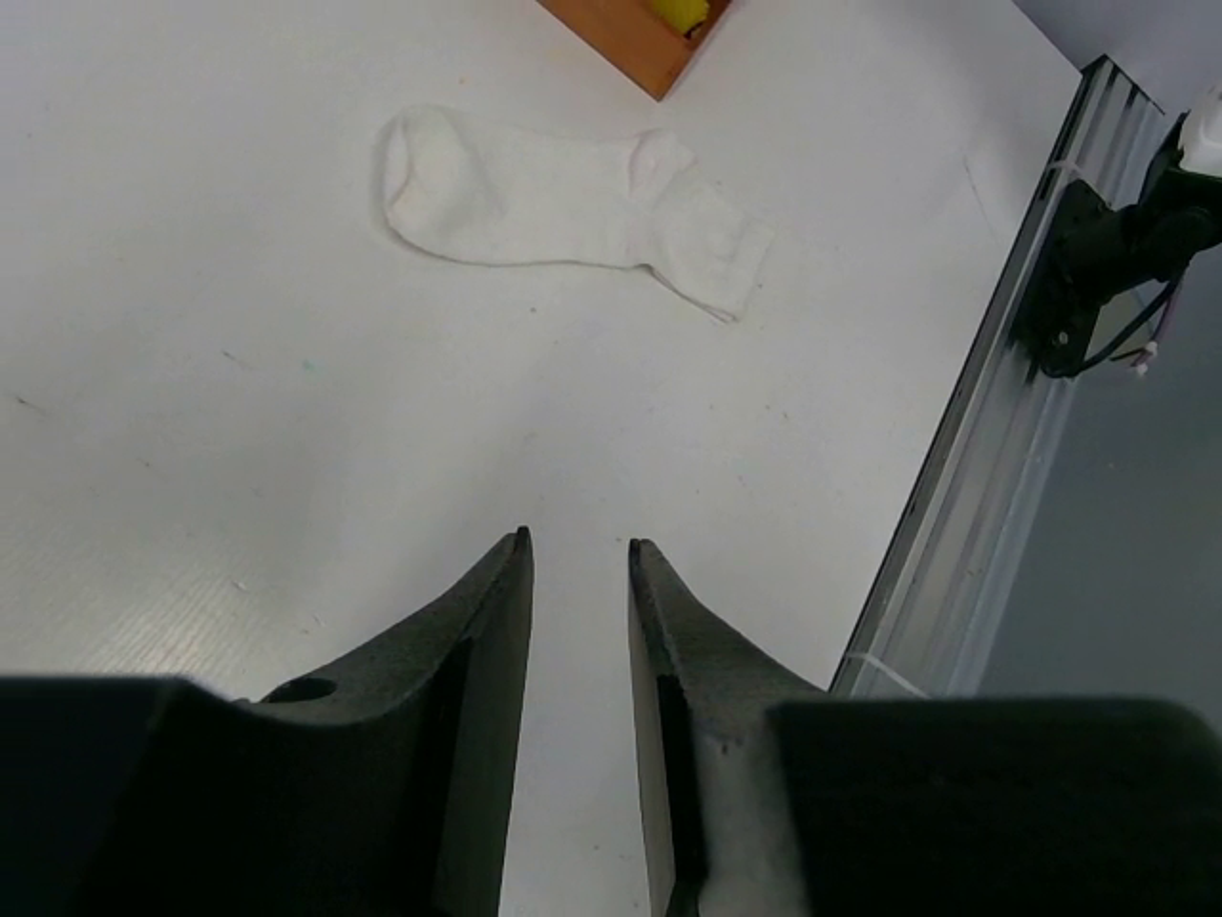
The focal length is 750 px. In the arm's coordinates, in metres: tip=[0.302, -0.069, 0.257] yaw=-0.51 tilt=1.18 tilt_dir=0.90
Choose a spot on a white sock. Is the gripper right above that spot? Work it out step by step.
White sock: at (482, 191)
Spot straight below the gripper: (414, 619)
Gap right in the picture ≈ 0.016 m
Gap up in the picture ≈ 0.242 m
Picture right, in the arm's axes = (cos(yaw), sin(yaw)) = (cos(-0.51), sin(-0.51)) = (0.873, -0.488)
Picture up, in the arm's axes = (-sin(yaw), cos(yaw)) = (0.488, 0.873)
Move = gap right * picture right + gap up * picture up = 0.016 * (0.873, -0.488) + 0.242 * (0.488, 0.873) = (0.132, 0.203) m
Target = tip + move = (0.302, -0.069) + (0.132, 0.203) = (0.434, 0.134) m
Length of the move = sqrt(0.132^2 + 0.203^2) = 0.242 m
Lined up (within 0.02 m)? 0.242 >= 0.02, so no
